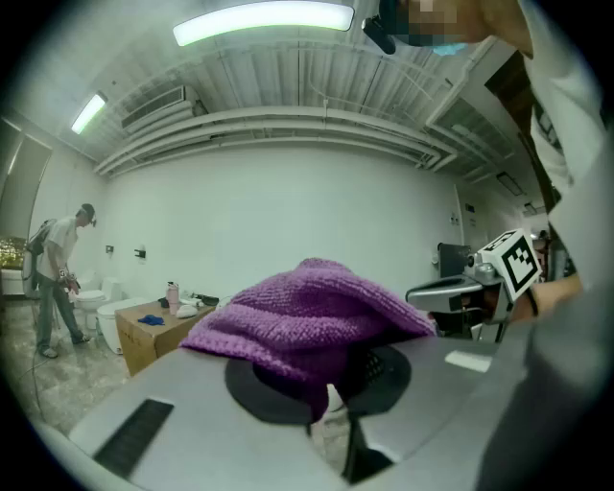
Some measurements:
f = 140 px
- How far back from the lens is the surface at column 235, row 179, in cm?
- roughly 148.9 cm
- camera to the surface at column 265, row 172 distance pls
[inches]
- roughly 59.3 in
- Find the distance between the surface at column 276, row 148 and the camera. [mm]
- roughly 1544 mm
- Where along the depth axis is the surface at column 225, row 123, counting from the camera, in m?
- roughly 1.191 m
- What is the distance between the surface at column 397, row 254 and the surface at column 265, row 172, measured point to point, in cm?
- roughly 174.2 cm
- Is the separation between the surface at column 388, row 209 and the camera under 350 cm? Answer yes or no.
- yes
